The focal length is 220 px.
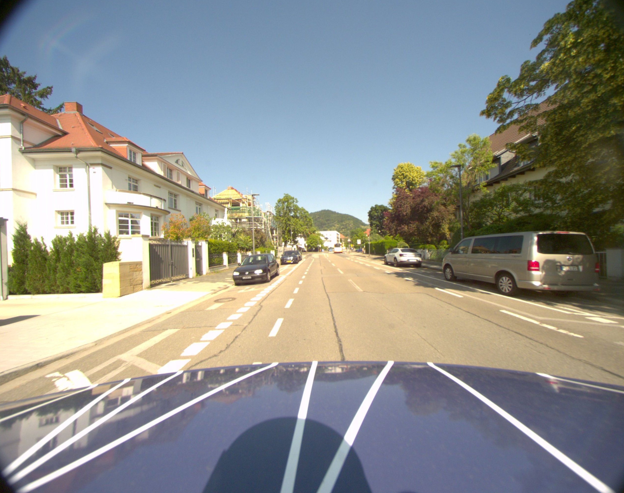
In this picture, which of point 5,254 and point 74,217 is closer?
point 5,254

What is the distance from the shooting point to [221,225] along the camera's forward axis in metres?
27.0

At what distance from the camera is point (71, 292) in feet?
27.9

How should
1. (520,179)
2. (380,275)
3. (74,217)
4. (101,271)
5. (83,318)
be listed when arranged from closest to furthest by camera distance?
1. (83,318)
2. (101,271)
3. (380,275)
4. (74,217)
5. (520,179)

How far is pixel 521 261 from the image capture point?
245 inches

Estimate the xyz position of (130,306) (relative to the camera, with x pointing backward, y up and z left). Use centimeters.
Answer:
(-755, -201, 603)

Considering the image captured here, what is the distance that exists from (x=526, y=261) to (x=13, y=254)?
1746cm

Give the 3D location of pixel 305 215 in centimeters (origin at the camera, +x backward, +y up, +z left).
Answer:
(-6505, 893, 186)

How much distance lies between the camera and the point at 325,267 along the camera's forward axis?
1954 cm

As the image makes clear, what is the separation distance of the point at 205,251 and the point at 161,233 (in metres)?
6.84

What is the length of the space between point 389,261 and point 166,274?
15.4 metres

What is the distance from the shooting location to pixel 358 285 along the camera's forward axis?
32.9 ft

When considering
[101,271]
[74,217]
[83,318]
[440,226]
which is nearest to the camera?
[83,318]

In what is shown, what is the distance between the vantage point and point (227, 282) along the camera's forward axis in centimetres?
1235

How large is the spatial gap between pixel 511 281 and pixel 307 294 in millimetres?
6342

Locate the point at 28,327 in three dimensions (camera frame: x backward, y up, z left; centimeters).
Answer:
(-559, -199, 697)

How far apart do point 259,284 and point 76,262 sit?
7040 millimetres

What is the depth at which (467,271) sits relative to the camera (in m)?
8.41

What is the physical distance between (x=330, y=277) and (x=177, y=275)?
818cm

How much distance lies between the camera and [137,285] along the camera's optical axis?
9.04 m

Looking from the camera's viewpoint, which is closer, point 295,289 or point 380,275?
point 295,289

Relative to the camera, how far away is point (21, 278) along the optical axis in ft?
28.6

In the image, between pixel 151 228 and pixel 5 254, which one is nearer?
pixel 5 254
